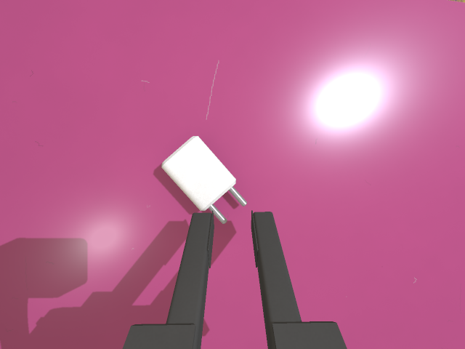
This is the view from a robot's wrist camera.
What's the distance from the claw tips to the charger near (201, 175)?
3.5 cm.
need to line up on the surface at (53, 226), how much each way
13.0 cm to the left / 2.0 cm down.
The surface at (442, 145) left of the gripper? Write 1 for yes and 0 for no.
0
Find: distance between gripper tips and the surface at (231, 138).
6.2 cm.
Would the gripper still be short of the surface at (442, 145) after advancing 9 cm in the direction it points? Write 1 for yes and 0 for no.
0
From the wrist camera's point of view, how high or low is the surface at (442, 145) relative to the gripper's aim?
2.6 cm up.
